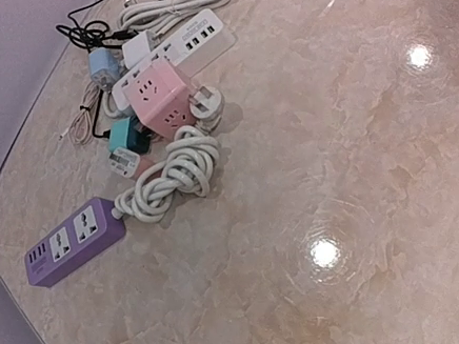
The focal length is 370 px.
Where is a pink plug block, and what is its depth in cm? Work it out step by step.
Location: (158, 93)
Endpoints: (138, 118), (189, 80)
Size in pixels = √((189 − 138)² + (118 − 80)²) = 64 px
True size ≈ 6.3 cm
Distance from the camera = focal length × true size ÷ size in pixels = 370 × 6.3 ÷ 64 = 36.4 cm
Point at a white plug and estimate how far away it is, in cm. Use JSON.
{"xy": [206, 103], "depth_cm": 34.9}
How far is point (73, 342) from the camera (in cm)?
43.2
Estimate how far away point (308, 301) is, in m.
0.300
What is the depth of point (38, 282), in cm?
44.4
